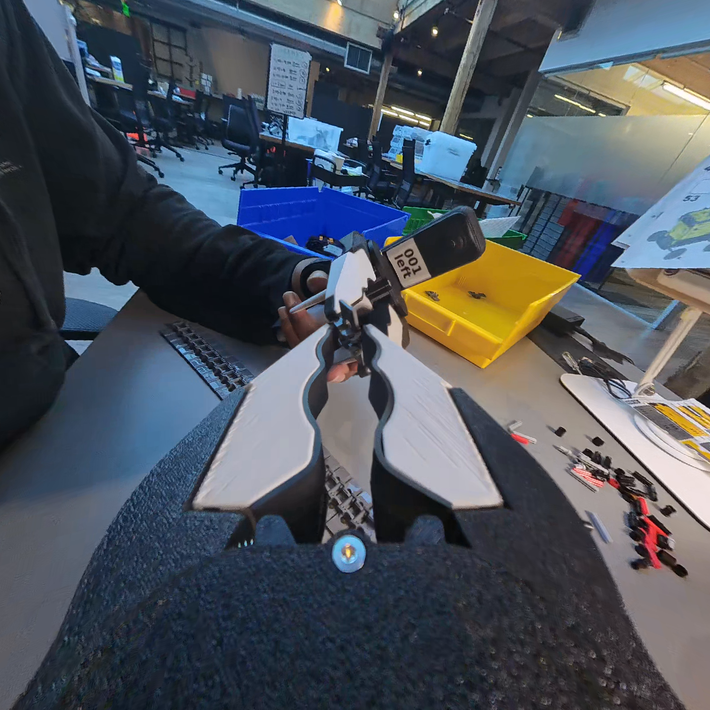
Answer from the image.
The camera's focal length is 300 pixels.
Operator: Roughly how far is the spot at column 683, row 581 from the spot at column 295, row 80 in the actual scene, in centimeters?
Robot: 253 centimeters
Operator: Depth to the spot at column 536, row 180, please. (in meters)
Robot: 4.79 meters
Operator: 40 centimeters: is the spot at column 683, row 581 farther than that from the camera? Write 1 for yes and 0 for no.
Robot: 0
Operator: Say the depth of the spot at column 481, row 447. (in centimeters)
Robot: 8 centimeters
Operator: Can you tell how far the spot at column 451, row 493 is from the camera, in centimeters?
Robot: 7 centimeters
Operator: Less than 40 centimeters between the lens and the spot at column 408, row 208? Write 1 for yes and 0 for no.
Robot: 0
